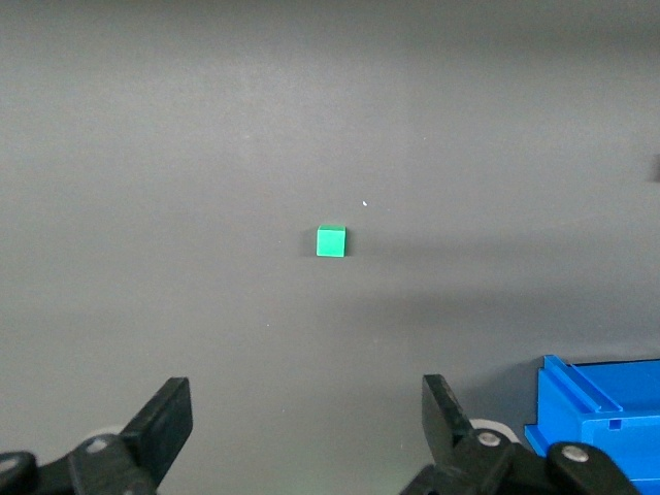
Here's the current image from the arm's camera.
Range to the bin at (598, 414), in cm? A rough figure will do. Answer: 45
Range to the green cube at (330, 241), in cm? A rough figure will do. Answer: 52
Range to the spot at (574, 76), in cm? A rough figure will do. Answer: 50
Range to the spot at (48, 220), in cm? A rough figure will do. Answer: 56
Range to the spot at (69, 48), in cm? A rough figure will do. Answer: 51
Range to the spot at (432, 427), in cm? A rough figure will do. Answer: 14
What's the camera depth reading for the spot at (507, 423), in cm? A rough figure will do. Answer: 61
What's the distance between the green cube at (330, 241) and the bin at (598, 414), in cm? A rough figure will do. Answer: 37
